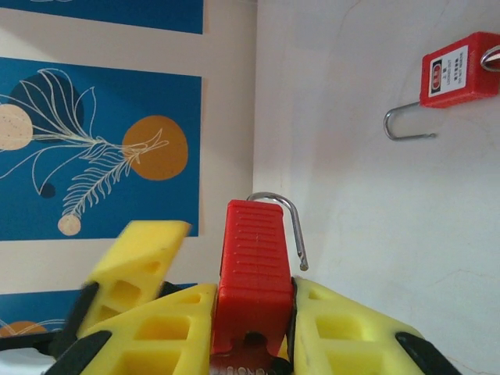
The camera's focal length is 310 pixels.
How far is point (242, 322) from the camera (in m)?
0.079
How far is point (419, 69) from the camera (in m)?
0.259
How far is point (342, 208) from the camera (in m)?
0.373
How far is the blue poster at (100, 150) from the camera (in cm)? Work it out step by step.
True span ~ 40.6 cm
Edge pixels: (100, 68), (100, 237)
Apparent span = 237 - 68 = 169 px
Depth = focal length * true span / apparent span = 310 * 40.6 / 169 = 74.5 cm
